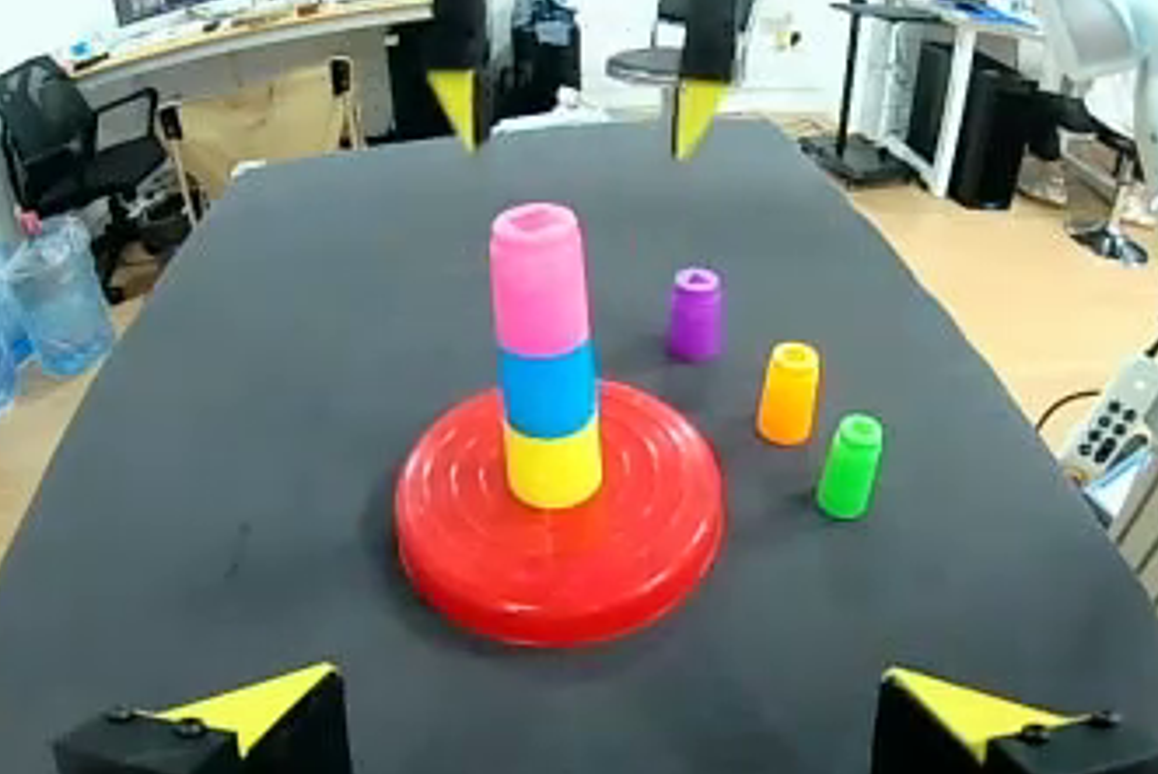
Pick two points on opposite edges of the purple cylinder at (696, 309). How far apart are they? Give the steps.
Actual span ~ 6.0 cm
Opposite edges: (696, 267), (696, 358)
Span in the image = 358 - 267 = 91 px
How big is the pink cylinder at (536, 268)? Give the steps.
Actual span ~ 6.2 cm
Opposite edges: (532, 204), (543, 354)
Span in the image = sqrt((543 - 532)**2 + (354 - 204)**2) = 150 px
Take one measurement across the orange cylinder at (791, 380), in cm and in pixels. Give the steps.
Actual span ~ 5.9 cm
Opposite edges: (781, 444), (798, 343)
Span in the image = sqrt((798 - 781)**2 + (444 - 343)**2) = 102 px
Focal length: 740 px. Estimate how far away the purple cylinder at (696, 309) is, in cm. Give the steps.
Distance from the camera = focal length * actual span / span in the image = 740 * 6.0 / 91 = 48.8 cm
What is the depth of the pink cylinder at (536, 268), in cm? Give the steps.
Distance from the camera = focal length * actual span / span in the image = 740 * 6.2 / 150 = 30.6 cm
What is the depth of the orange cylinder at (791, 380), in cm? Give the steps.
Distance from the camera = focal length * actual span / span in the image = 740 * 5.9 / 102 = 42.8 cm
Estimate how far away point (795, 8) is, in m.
3.134
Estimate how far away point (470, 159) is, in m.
0.807
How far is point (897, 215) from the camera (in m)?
2.552
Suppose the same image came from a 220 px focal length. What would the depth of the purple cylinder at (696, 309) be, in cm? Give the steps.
Distance from the camera = focal length * actual span / span in the image = 220 * 6.0 / 91 = 14.5 cm
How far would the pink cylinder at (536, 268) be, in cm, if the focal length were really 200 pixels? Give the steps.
Distance from the camera = focal length * actual span / span in the image = 200 * 6.2 / 150 = 8.3 cm
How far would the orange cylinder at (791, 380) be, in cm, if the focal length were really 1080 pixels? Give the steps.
Distance from the camera = focal length * actual span / span in the image = 1080 * 5.9 / 102 = 62.5 cm
